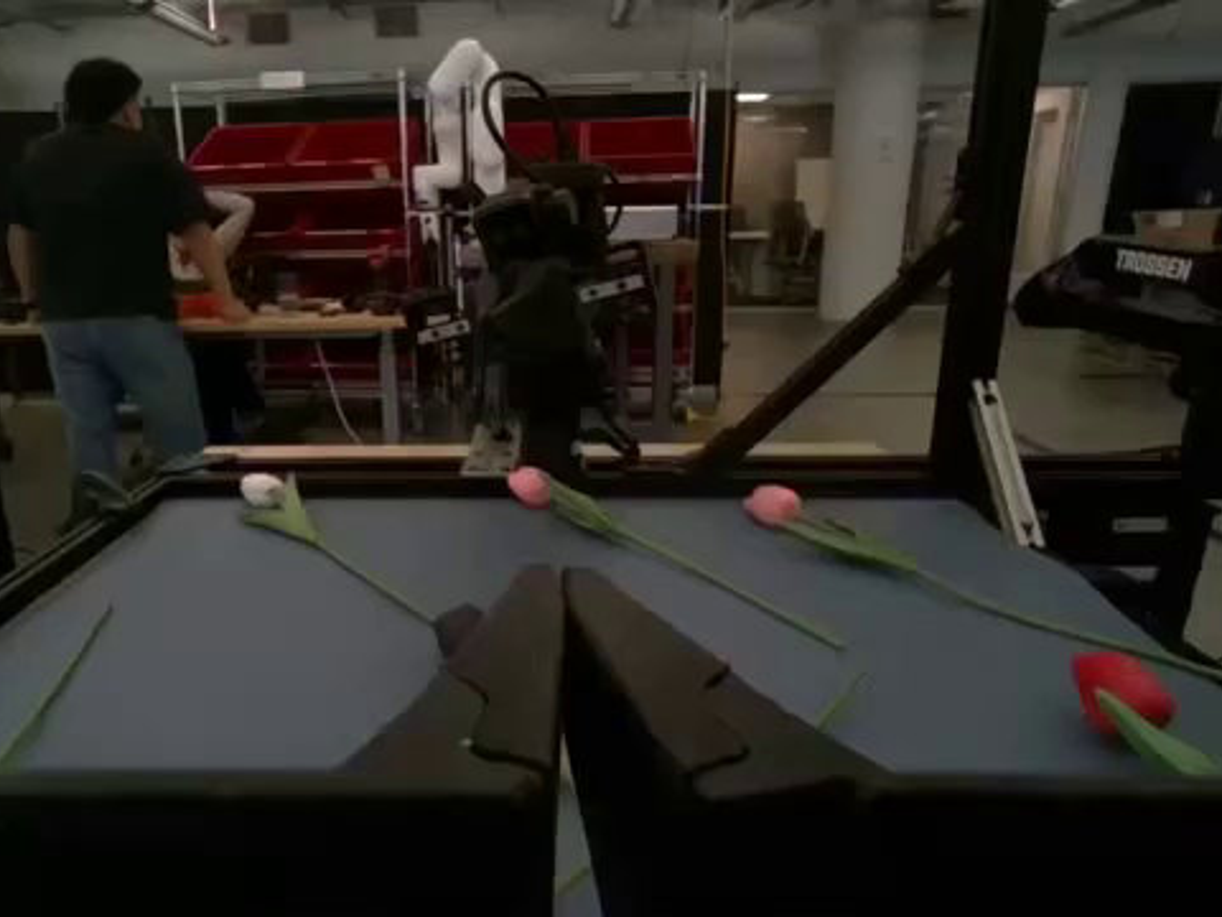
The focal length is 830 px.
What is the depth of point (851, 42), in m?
5.055
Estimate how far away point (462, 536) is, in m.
0.668
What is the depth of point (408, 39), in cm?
479.5
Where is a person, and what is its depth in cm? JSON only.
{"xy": [110, 255], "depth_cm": 241.8}
